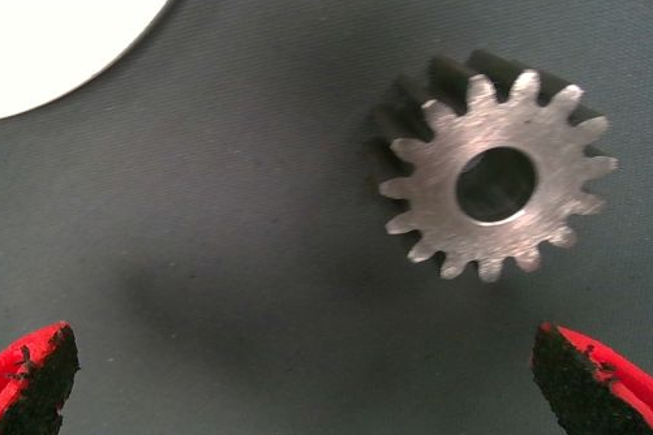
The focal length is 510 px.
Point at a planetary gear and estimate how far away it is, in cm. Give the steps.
Pixel: (494, 166)
Opposite edges: (379, 182), (592, 149)
Span in pixels = sqrt((592 - 379)**2 + (182 - 149)**2) = 216 px
Actual span ~ 4.2 cm
Distance = focal length * actual span / span in pixels = 510 * 4.2 / 216 = 9.9 cm
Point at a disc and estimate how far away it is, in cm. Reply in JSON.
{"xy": [1, 5], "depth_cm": 9.8}
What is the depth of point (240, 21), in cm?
10.4
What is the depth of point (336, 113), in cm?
11.2
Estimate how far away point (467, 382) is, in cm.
14.4
